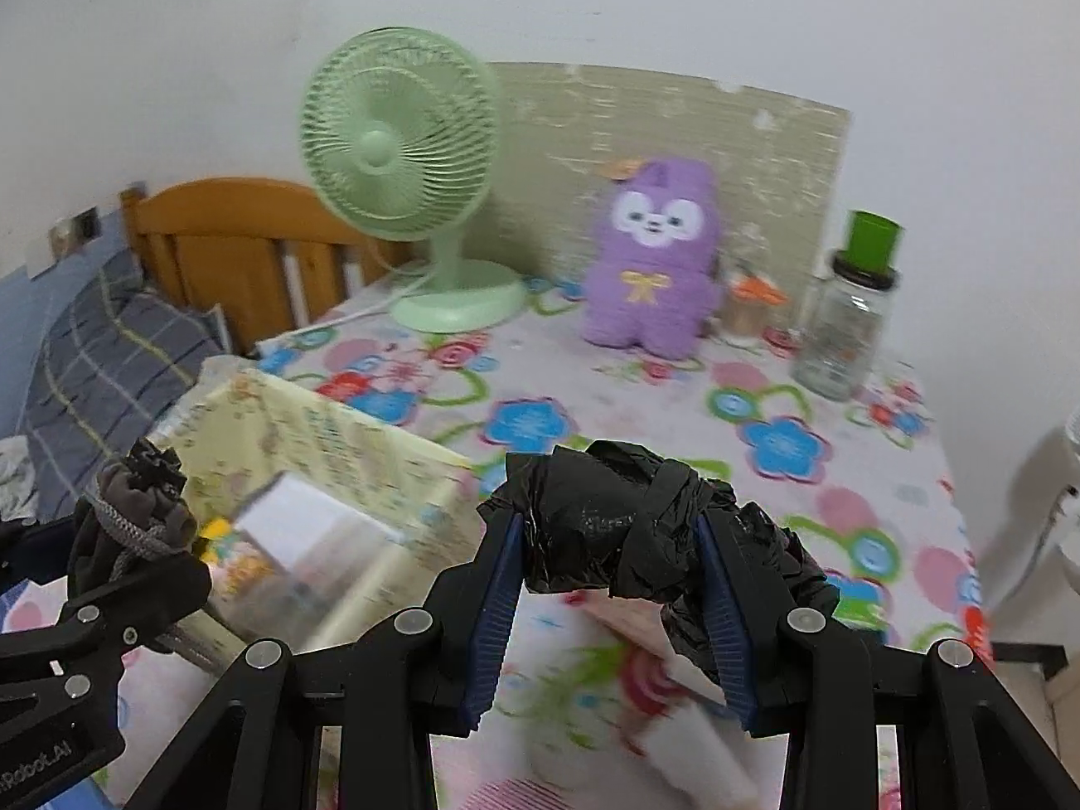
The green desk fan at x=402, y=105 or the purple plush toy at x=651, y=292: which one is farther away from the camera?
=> the purple plush toy
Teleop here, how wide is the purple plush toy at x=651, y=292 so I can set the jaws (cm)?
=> roughly 12.0cm
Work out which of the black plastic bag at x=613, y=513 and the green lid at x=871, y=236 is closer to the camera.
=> the black plastic bag
